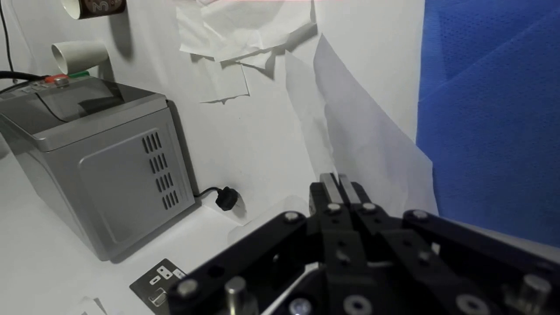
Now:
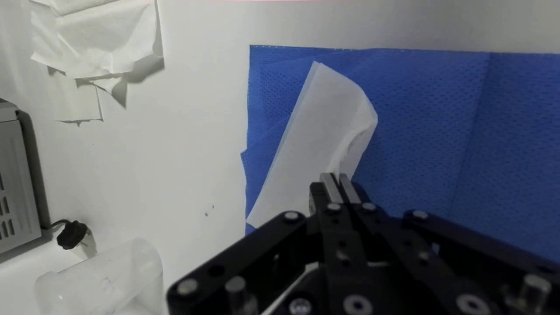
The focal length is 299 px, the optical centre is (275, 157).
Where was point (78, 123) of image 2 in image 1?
[223, 101]
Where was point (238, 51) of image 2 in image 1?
[411, 0]
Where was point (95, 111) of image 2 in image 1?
[241, 87]
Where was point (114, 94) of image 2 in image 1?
[265, 69]
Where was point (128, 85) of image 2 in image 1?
[277, 57]
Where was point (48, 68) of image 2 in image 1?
[192, 56]
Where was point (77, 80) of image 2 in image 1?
[222, 62]
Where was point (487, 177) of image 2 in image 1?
out of view
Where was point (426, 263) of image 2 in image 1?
on the gripper
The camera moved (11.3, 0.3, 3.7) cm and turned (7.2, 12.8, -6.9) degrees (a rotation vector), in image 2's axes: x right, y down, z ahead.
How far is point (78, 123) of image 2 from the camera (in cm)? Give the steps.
In image 1: (223, 101)
Lens distortion: small
Corrected for the turn = (223, 101) rotated by (-7.2, -12.8, 6.9) degrees = (157, 127)
Disparity in x = 157 − 78 = 79 px
Pixels from centre = 157 − 275 = -118 px
Depth = (focal length × move right − pixels from centre × move ahead) ÷ disparity = (299 × 11.3 − (-118) × 3.7) ÷ 79 = (3378.7 − (-436.6)) ÷ 79 = 3815.3 ÷ 79 = 48.3 cm
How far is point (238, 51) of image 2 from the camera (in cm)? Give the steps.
In image 1: (411, 0)
Lens distortion: small
Corrected for the turn = (411, 0) rotated by (-7.2, -12.8, 6.9) degrees = (345, 66)
Disparity in x = 345 − 238 = 107 px
Pixels from centre = 345 − 275 = 70 px
Depth = (focal length × move right − pixels from centre × move ahead) ÷ disparity = (299 × 11.3 − 70 × 3.7) ÷ 107 = (3378.7 − 259) ÷ 107 = 3119.7 ÷ 107 = 29.2 cm
